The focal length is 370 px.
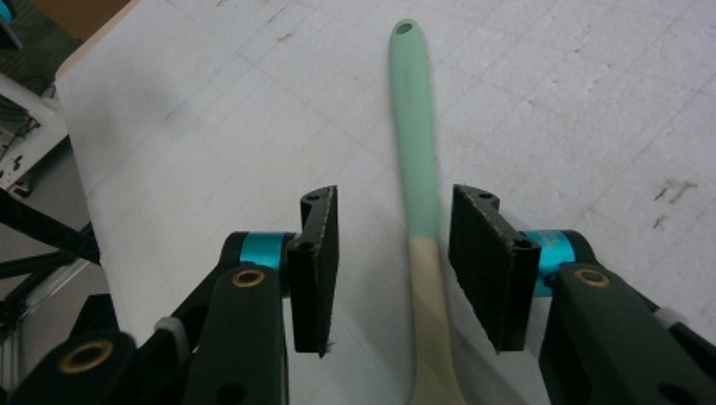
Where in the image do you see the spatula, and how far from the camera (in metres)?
(414,144), 0.130 metres

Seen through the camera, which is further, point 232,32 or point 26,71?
point 26,71

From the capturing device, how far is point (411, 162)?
0.13m

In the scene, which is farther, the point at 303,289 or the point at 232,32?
the point at 232,32

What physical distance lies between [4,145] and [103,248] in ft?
7.48

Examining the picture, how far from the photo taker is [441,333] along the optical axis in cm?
9.8

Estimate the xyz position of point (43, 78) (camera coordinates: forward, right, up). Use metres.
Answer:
(2.105, -1.821, 0.711)

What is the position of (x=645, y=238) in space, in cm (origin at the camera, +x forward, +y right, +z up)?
(9.2, 7.2, -0.9)

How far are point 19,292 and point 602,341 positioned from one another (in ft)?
5.50

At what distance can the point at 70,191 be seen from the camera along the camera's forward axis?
1.47 meters

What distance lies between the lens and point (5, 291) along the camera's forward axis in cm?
124.7

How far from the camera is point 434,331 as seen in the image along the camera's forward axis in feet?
0.33

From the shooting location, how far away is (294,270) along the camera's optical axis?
0.07 meters

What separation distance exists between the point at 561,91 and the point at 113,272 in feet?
0.66

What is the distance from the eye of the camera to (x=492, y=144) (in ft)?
0.40

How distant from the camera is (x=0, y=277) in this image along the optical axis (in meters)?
1.09

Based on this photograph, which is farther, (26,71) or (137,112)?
(26,71)

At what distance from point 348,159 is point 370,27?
0.254ft
